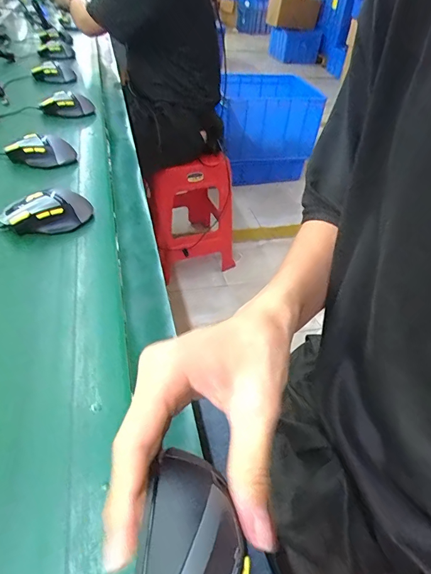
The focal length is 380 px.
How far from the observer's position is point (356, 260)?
285 mm

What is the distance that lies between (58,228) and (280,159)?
71.92 inches

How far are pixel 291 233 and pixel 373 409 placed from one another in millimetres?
1683

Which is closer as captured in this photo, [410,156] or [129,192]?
[410,156]

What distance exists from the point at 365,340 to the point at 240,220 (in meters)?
1.904

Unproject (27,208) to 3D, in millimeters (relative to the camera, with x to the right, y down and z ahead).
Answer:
(-245, -103, 497)

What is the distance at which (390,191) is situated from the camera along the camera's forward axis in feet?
0.806

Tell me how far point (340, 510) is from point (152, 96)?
114.4 cm

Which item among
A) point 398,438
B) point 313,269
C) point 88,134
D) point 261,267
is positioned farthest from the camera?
point 261,267

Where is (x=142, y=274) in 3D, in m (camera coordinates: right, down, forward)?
(-0.088, -0.015, 0.462)

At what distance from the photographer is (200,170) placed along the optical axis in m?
1.306

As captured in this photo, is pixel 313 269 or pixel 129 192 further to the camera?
pixel 129 192

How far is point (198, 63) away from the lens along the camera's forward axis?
122.7 cm

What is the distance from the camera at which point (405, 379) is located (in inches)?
9.47

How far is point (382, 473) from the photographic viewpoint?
0.866 feet

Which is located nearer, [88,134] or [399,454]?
[399,454]

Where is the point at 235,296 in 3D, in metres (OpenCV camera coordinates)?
(0.081, 0.037, 1.556)

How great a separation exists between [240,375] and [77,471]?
0.185 meters

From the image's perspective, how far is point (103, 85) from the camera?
1017mm

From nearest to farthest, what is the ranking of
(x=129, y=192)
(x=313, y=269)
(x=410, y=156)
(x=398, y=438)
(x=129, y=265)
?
(x=410, y=156) < (x=398, y=438) < (x=313, y=269) < (x=129, y=265) < (x=129, y=192)

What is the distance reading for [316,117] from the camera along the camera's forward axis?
2.132 meters

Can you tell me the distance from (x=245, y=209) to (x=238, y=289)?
2.352ft

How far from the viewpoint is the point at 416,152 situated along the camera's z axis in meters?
0.220
